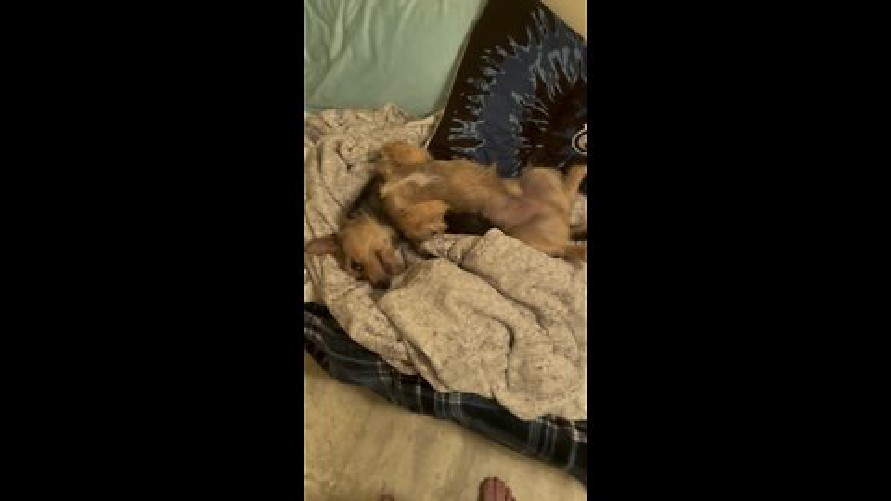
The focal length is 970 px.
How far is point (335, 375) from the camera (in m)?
1.83
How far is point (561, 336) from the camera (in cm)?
166.2
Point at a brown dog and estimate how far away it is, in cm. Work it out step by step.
Location: (448, 208)
Edge pixels: (307, 245), (578, 190)
Apparent size = √((578 - 307)² + (245 - 190)²) = 277 px
Actual size ≈ 52.0 cm
Distance from the camera = focal length × actual size / apparent size = 970 × 52.0 / 277 = 182.1 cm
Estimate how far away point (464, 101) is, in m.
1.97
